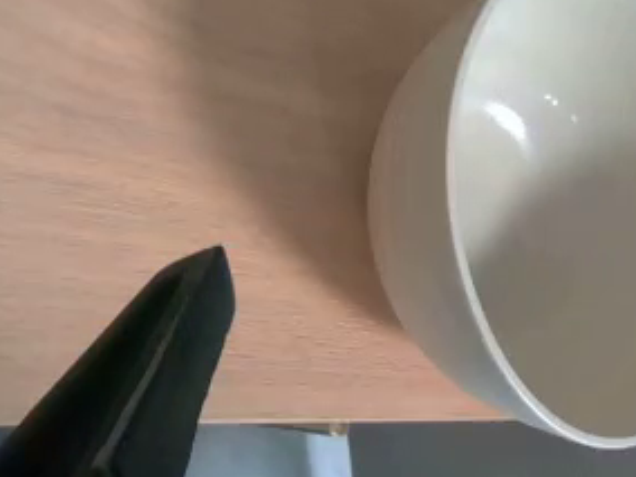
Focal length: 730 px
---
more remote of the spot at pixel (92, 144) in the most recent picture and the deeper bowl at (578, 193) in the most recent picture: deeper bowl at (578, 193) in the most recent picture
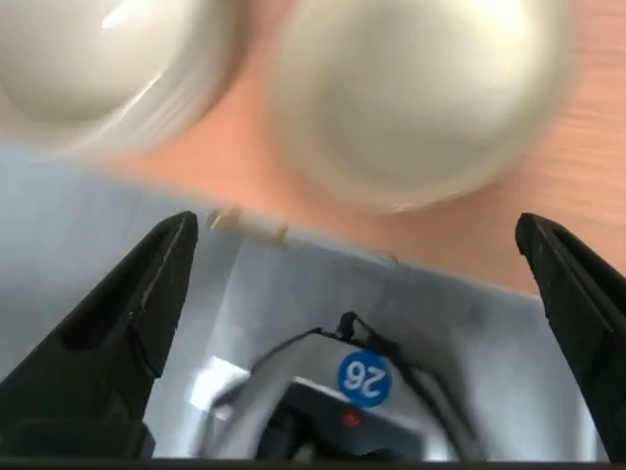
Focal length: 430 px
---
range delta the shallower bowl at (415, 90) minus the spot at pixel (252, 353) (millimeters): -868
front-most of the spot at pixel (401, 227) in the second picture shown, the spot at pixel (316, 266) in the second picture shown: spot at pixel (401, 227) in the second picture shown
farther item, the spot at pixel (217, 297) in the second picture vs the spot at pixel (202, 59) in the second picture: spot at pixel (217, 297) in the second picture
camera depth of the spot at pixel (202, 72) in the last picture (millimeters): 205
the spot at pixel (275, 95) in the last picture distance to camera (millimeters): 216
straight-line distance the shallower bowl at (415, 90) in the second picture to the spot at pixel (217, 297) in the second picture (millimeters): 947
